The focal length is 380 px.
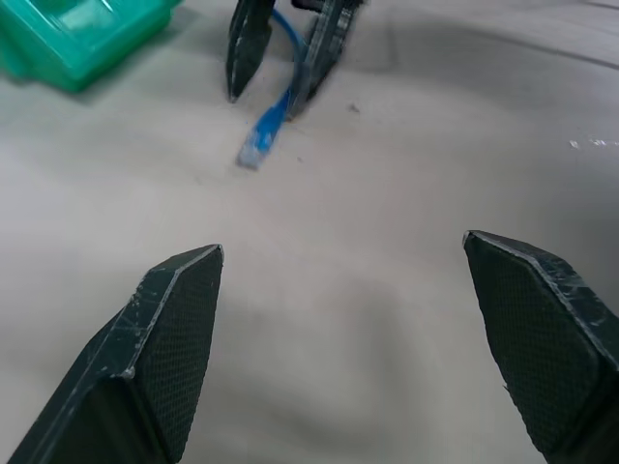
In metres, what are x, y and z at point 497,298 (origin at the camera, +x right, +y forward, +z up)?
(0.041, 0.084, -0.015)

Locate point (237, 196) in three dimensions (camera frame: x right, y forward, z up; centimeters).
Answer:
(-3.1, 16.6, 1.5)

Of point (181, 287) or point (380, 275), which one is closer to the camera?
point (181, 287)

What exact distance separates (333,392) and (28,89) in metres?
0.222

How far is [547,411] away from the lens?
6.6cm

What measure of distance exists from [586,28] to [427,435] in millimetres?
299

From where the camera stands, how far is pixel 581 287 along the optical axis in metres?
0.067

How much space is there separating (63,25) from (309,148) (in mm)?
143

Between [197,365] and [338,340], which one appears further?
[338,340]

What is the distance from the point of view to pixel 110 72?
0.218m

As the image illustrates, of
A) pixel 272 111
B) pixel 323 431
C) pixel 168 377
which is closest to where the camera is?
pixel 168 377

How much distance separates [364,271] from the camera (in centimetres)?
14.3

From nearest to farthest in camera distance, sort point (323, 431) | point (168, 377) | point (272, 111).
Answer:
point (168, 377) → point (323, 431) → point (272, 111)

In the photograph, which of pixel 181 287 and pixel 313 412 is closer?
pixel 181 287

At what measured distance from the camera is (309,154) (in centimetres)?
18.1

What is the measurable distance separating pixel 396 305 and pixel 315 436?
0.050 meters

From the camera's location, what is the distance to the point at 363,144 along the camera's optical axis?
18.5 centimetres

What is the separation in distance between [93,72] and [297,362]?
196 mm

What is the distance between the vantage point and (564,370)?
62 mm

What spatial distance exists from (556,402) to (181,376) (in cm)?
6.6

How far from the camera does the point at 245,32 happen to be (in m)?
0.211

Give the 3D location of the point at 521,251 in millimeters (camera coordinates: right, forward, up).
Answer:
(44, 79, -4)

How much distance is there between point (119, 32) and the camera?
221 millimetres
